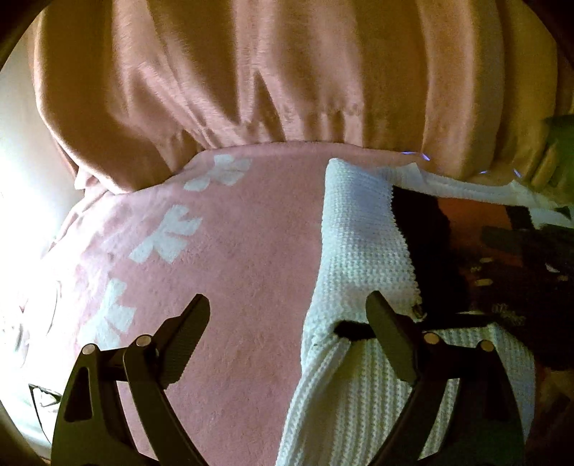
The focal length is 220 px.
### Estimate the camera's range to point (265,260). In m, please. A rough figure will do.
0.21 m.

### Estimate the camera's range to point (212,152). In m, please. A rough figure will do.
0.39 m.

### Estimate the camera's range to point (359,218). In m, please. A rough figure will do.
0.18 m.

### Estimate the camera's range to point (126,174). In m, please. A rough figure will do.
0.32 m.

